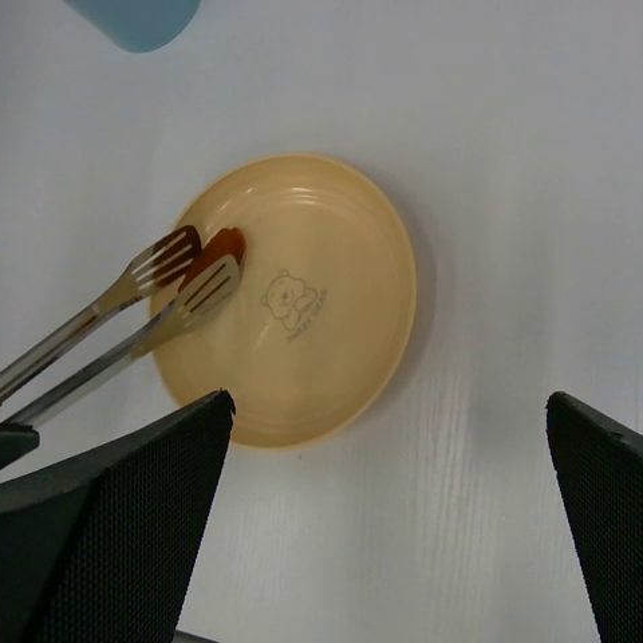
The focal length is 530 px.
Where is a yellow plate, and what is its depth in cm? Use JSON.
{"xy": [307, 344], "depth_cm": 35.6}
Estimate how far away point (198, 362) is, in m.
0.38
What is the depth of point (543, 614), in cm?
29.4
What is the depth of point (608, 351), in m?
0.30
